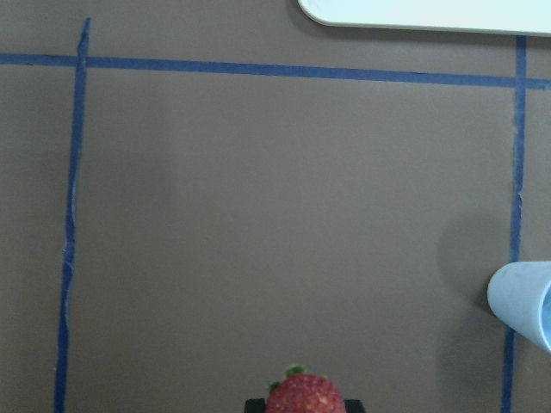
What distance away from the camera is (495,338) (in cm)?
36.5

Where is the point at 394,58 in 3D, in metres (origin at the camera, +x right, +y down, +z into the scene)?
(0.108, -0.137, 0.365)

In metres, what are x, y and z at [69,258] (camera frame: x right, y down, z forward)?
(-0.181, 0.044, 0.350)

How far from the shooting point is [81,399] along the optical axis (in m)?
0.35

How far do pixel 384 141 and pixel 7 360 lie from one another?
385 millimetres

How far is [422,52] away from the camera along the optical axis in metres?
0.37

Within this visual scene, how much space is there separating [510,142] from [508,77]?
0.06m

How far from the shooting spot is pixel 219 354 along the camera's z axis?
0.35 metres

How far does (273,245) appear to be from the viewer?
35.8 cm

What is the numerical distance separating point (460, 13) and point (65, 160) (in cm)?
37.9

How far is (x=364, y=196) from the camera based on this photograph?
14.27 inches

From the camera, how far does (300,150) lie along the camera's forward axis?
36.0 centimetres

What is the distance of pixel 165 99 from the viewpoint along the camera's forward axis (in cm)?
35.6

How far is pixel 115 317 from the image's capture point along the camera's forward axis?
13.83 inches

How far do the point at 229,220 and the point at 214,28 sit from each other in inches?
6.79

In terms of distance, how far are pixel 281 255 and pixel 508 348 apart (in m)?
0.23

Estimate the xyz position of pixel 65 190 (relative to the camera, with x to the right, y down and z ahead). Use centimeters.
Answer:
(-18.4, -1.6, 35.1)

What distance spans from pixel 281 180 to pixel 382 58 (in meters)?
0.14
